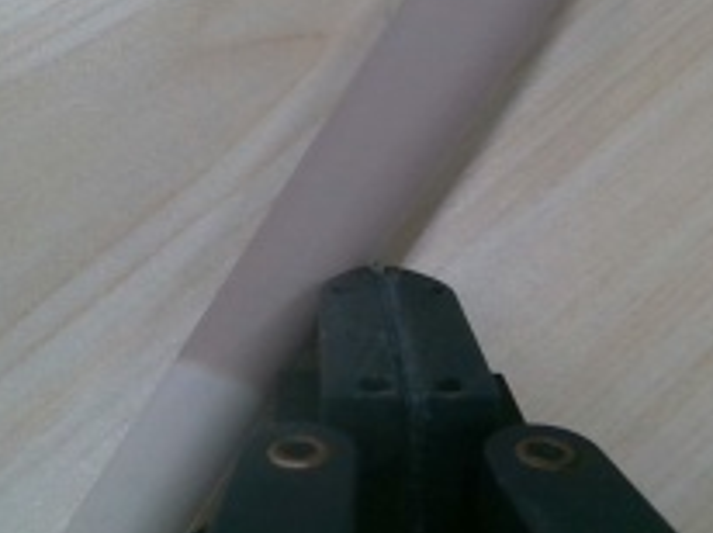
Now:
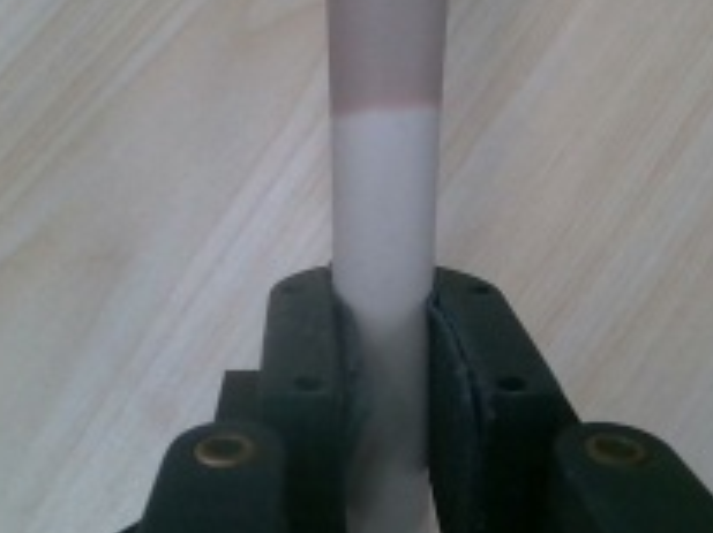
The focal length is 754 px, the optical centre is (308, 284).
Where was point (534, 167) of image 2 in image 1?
[531, 312]
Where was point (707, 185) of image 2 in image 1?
out of view
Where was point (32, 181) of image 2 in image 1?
out of view
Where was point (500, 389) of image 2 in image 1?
on the gripper
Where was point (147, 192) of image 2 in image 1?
out of view
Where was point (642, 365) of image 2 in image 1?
out of view
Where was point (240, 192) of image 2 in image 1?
[114, 247]
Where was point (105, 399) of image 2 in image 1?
out of view
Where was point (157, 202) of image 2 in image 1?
out of view
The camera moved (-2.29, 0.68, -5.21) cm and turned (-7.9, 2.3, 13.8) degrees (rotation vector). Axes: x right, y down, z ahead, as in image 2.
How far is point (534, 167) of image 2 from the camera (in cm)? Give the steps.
Match in image 1: (531, 312)
Lens distortion: small
With the camera's turn undone = (531, 312) rotated by (7.9, -2.3, -13.8) degrees = (488, 159)
Parallax in x = 488 - 534 = -46 px
Pixels from centre = 488 - 308 = 180 px
Depth = (focal length × move right - pixels from centre × move ahead) / parallax = (754 × (-2.29) - 180 × (-5.21)) / (-46) = (-1726.66 - (-937.8)) / (-46) = -788.86 / (-46) = 17.1 cm
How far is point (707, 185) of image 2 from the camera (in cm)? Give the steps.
Match in image 1: out of view, so can't triangulate
Depth ≈ 16.9 cm
